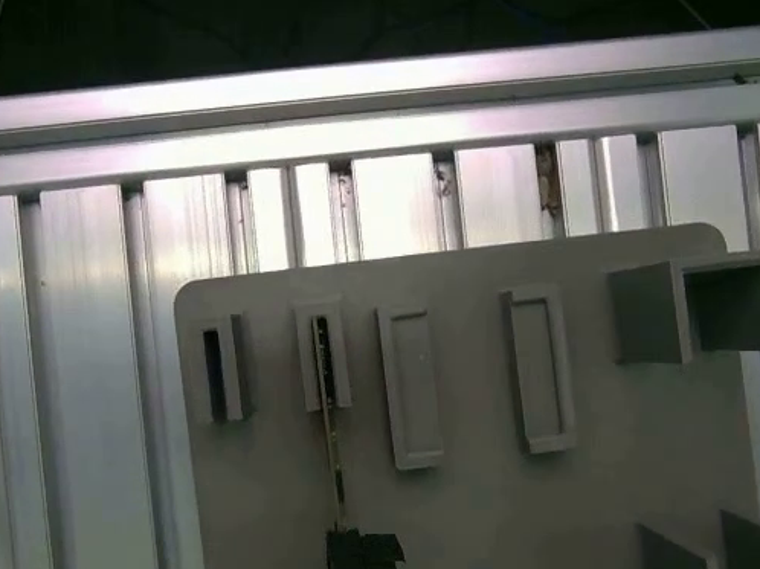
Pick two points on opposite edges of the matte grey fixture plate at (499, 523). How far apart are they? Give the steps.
Real size: about 20.7 cm
Opposite edges: (194, 474), (744, 410)
Size in the image = sqrt((744 - 194)^2 + (474 - 410)^2) = 554 px
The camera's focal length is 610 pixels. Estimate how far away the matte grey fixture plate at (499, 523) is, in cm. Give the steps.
Depth = focal length * real size / size in the image = 610 * 20.7 / 554 = 22.8 cm
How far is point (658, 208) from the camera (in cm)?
23.5
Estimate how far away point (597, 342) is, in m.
0.223
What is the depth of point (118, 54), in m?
1.075
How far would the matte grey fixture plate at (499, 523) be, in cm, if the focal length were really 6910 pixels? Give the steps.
Depth = focal length * real size / size in the image = 6910 * 20.7 / 554 = 258.2 cm
